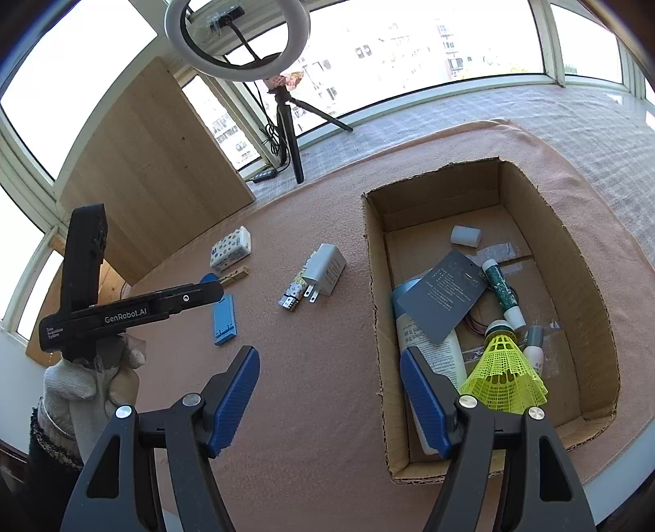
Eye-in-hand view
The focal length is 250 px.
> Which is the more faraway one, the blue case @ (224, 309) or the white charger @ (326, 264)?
blue case
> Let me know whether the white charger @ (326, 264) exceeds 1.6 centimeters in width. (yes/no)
Yes
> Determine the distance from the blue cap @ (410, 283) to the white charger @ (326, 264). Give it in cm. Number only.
9.4
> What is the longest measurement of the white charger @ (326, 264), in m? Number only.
0.063
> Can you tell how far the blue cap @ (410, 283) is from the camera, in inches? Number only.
8.4
